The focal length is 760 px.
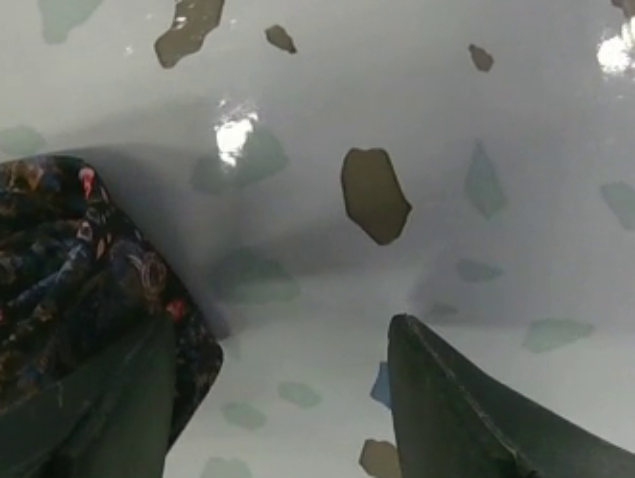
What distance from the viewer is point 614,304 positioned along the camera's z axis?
0.147 meters

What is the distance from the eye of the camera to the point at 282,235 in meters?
0.153

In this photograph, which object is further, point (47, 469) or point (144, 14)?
point (144, 14)

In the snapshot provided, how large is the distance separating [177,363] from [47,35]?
7.0 cm

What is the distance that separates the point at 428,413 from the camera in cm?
10.9

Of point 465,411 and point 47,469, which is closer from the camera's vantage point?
point 47,469

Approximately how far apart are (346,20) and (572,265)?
0.063 metres

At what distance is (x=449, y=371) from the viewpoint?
0.362 feet

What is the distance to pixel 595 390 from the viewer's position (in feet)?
0.518

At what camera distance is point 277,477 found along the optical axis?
189mm

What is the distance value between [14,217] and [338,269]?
7.0cm

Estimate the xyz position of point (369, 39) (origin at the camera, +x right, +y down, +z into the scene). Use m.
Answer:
(0.009, -0.034, 0.130)

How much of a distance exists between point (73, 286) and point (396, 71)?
70mm

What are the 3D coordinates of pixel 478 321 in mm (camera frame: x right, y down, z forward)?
(33, 17, 155)

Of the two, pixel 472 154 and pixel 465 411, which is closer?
pixel 465 411

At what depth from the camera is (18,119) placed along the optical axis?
0.152 m

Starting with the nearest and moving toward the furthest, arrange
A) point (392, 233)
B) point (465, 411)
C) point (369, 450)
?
1. point (465, 411)
2. point (392, 233)
3. point (369, 450)

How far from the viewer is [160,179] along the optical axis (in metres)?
0.152

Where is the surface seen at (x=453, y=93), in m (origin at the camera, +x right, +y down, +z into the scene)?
(0.024, -0.025, 0.132)

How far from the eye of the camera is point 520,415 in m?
0.094

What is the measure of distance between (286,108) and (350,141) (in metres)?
0.013

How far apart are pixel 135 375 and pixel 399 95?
2.60 inches

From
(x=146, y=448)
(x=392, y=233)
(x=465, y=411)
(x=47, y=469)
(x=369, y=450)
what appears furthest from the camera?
(x=369, y=450)
